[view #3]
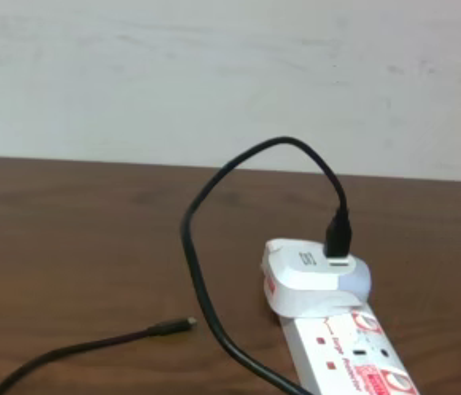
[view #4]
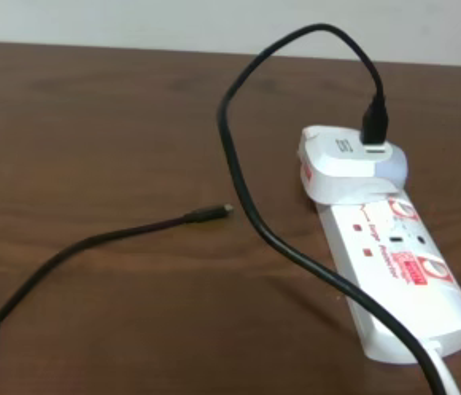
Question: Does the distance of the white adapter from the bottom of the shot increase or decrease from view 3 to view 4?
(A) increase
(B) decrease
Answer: A

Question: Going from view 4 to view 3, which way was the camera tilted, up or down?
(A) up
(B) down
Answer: A

